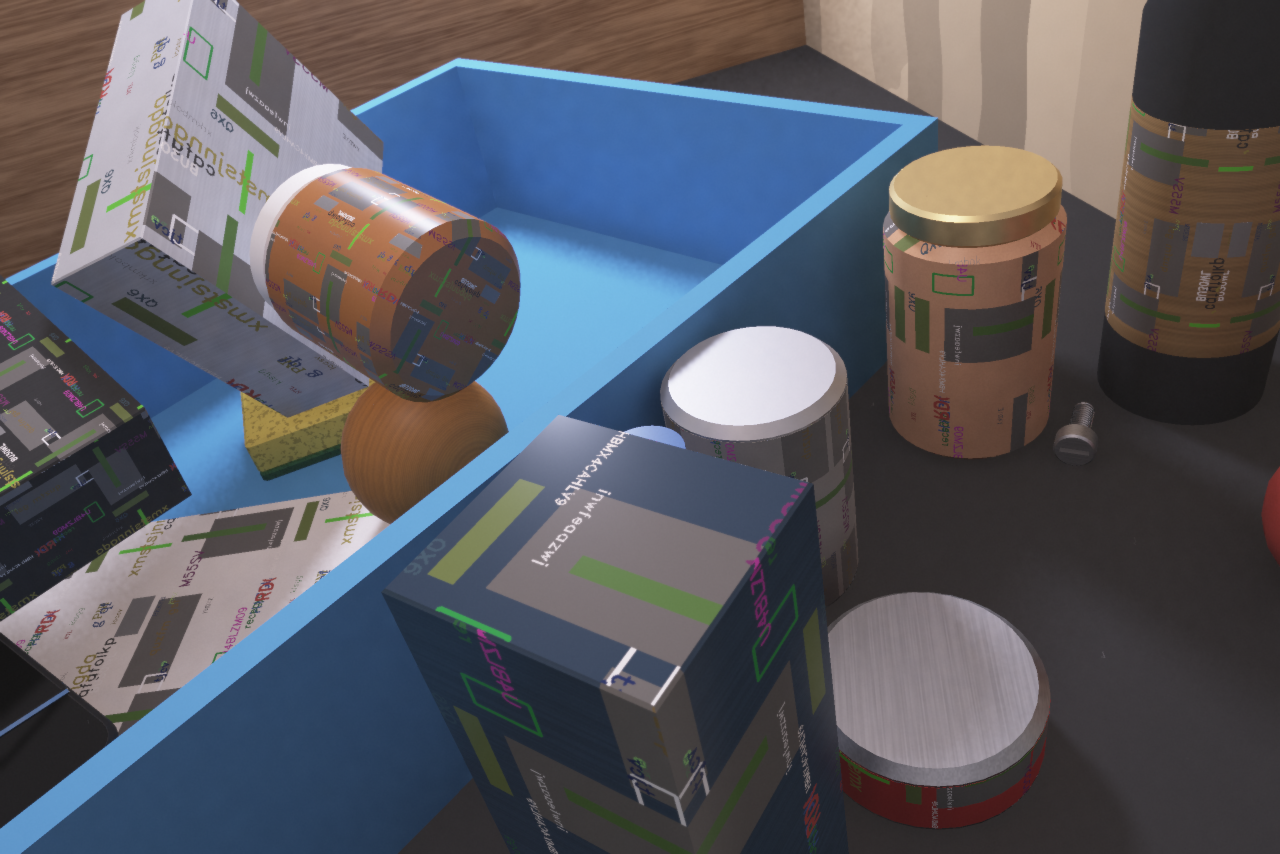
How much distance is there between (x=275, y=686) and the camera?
0.311m

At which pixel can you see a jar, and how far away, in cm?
(387, 279), 40.4 cm

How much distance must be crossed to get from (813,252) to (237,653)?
30.5 centimetres

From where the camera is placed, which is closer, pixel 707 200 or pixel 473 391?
pixel 473 391

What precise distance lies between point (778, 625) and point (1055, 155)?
0.572 metres

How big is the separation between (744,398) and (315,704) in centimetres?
18.6

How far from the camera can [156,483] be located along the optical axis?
1.463 feet

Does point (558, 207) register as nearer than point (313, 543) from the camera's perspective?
No

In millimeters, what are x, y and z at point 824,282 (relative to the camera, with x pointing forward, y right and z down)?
(488, 90, -71)

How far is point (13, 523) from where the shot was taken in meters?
0.401

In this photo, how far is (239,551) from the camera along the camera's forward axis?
0.518m

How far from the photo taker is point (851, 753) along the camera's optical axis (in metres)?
0.342

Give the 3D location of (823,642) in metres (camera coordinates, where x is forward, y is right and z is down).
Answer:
(0.249, 0.046, 0.054)

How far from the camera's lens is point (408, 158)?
2.438ft

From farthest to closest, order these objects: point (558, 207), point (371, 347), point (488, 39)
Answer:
point (488, 39)
point (558, 207)
point (371, 347)

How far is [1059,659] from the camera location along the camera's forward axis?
1.293 ft

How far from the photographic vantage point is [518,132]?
0.746 metres

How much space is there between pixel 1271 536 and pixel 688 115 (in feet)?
1.307
